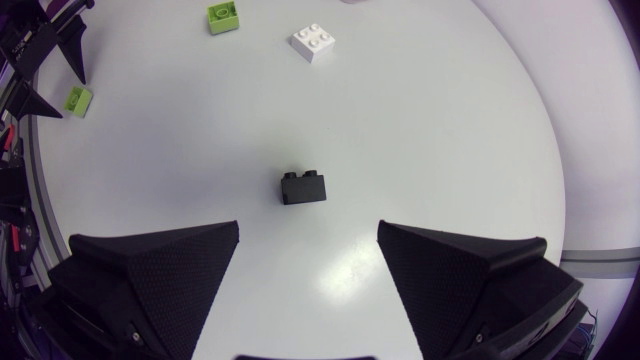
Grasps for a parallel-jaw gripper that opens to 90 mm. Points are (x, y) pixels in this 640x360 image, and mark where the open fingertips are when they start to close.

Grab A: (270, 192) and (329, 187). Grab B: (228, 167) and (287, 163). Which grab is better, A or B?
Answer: A

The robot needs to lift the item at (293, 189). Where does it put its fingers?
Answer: [[296, 162], [303, 216]]

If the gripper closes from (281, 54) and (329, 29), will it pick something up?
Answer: Yes

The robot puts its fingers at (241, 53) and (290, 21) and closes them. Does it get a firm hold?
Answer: No

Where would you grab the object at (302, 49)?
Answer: [[290, 26], [336, 68]]

